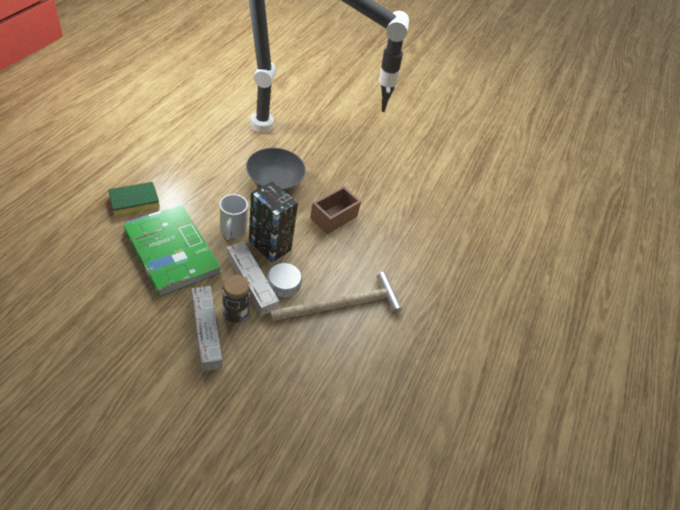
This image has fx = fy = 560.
Quick one: depth of the hammer at pixel [343, 301]? Use a full sentence.
=> The hammer at pixel [343, 301] lies at roughly 1.35 m from the camera.
Of the two, the box at pixel [206, 329] and point [394, 7], which one is farther back? Use a full sentence.
=> Comparing the box at pixel [206, 329] with point [394, 7], the object at greater depth is point [394, 7].
What's the camera depth reading for point [181, 255]? Use a full sentence.
=> Point [181, 255] has a depth from the camera of 1.36 m.
I want to know how far point [262, 240] is from the camera. Use a full sentence.
=> From the lens, point [262, 240] is about 1.39 m away.
Tell me the distance between the camera and point [195, 304]. Use a full sentence.
=> The camera's distance to point [195, 304] comes out to 1.26 m.
How far is point [263, 297] from where the picture was taken? Use a full sentence.
=> In camera coordinates, point [263, 297] has a depth of 1.30 m.
What depth would a depth sensor at the camera report for point [118, 212]? Use a full sentence.
=> The camera's distance to point [118, 212] comes out to 1.43 m.
How far from the camera would you say point [206, 228] is? Use a full sentence.
=> Point [206, 228] sits 1.45 m from the camera.
